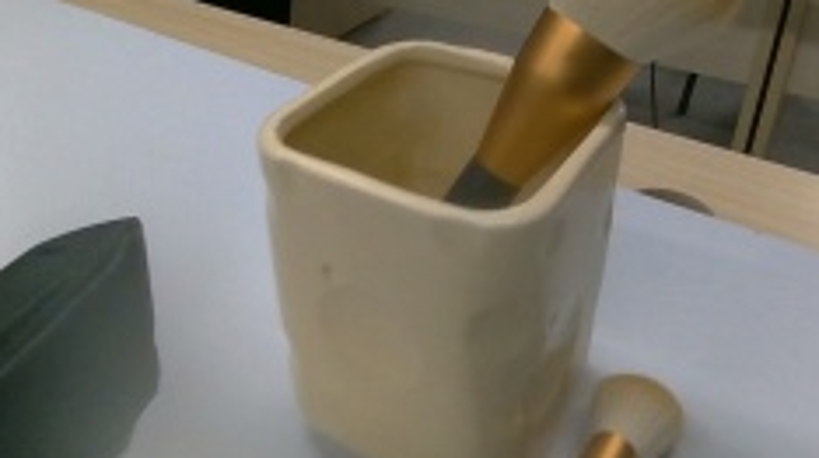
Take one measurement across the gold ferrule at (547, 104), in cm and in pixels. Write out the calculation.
Physical size ~ 4.6 cm
Edge pixels: (499, 177), (594, 35)
Size in the image = sqrt((594 - 499)**2 + (177 - 35)**2) = 171 px
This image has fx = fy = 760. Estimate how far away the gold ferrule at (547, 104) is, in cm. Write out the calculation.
Depth = focal length * physical size / size in the image = 760 * 4.6 / 171 = 20.4 cm
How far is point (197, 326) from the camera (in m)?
0.29
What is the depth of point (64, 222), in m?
0.34
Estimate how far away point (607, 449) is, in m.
0.22
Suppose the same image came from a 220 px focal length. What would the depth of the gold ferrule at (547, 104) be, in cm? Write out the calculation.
Depth = focal length * physical size / size in the image = 220 * 4.6 / 171 = 5.9 cm
